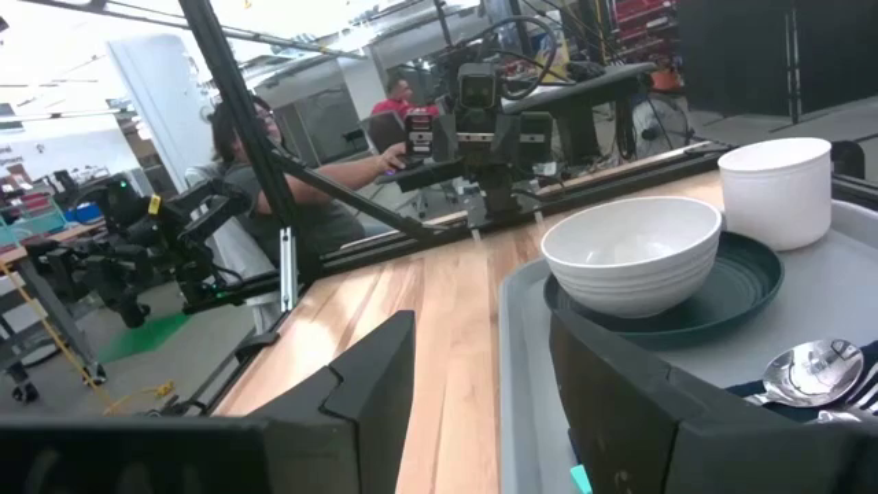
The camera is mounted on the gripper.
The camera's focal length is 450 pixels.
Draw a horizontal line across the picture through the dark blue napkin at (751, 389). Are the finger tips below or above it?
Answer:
In the picture, the finger tips are above the dark blue napkin at (751, 389).
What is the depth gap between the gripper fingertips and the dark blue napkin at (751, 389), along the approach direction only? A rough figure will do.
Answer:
The approach-axis offset between the TCP and the dark blue napkin at (751, 389) is 14 centimeters.
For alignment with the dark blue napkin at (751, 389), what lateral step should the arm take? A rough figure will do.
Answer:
I need to move sideways to line up with the dark blue napkin at (751, 389), and the move is 19 centimeters right.
